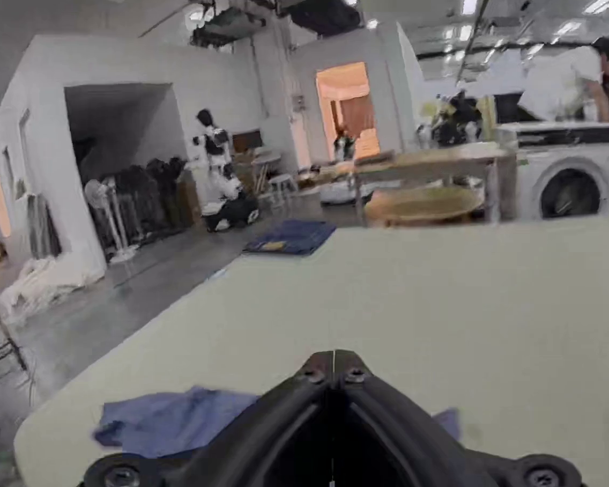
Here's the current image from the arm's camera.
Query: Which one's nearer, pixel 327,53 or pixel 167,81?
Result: pixel 167,81
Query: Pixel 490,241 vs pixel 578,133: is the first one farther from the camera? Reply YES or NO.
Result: NO
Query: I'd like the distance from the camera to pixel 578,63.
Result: 1.10 metres
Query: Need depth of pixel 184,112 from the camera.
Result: 4.43 metres
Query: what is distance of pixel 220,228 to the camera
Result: 3.70 metres
